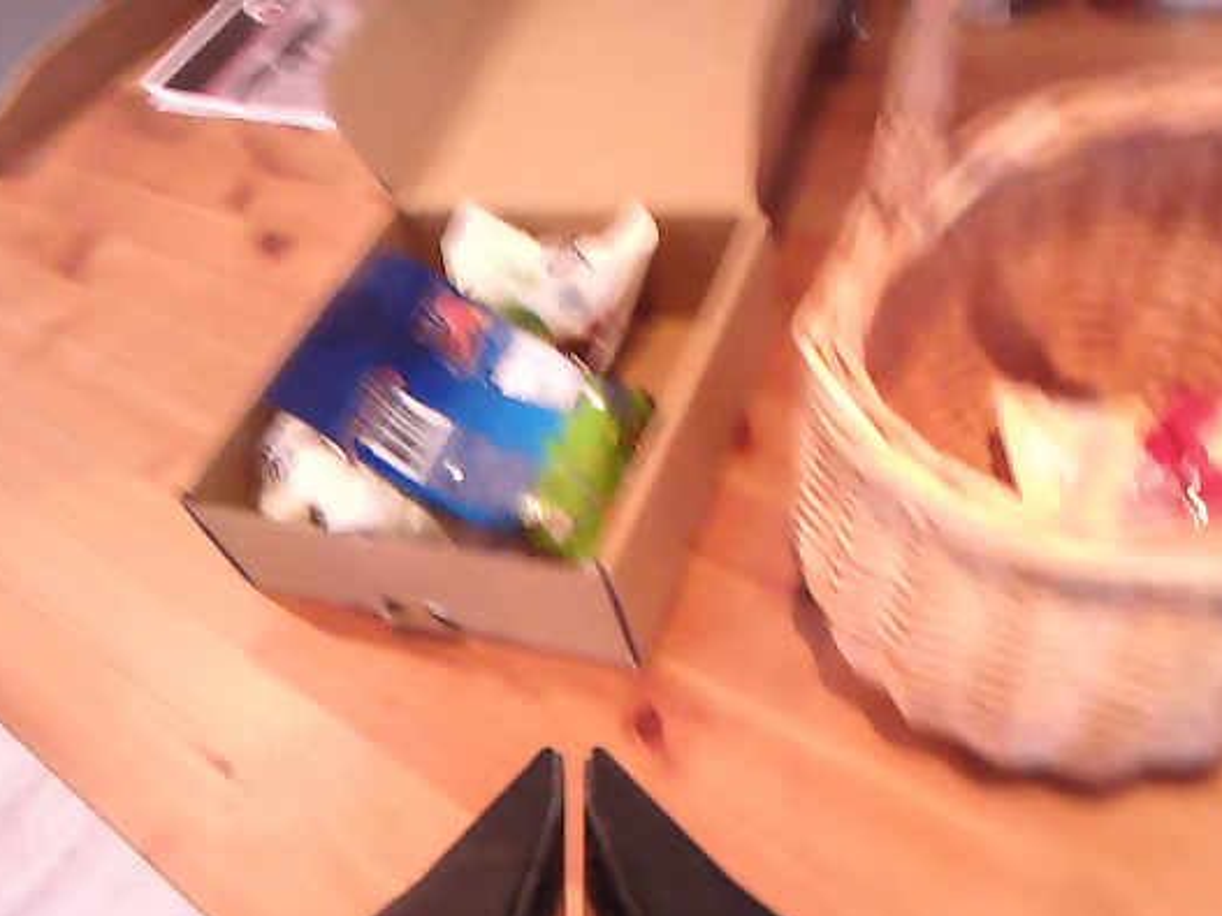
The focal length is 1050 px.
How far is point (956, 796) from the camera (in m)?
0.35
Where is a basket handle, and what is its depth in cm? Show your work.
Location: (914, 133)
Endpoints: (887, 101), (952, 115)
Size in the image = √((952 - 887)² + (115 - 101)²) = 66 px
Physical size ≈ 2.2 cm
Depth = focal length × physical size / size in the image = 1050 × 2.2 / 66 = 35.0 cm
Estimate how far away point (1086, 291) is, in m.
0.41
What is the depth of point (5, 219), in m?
0.80
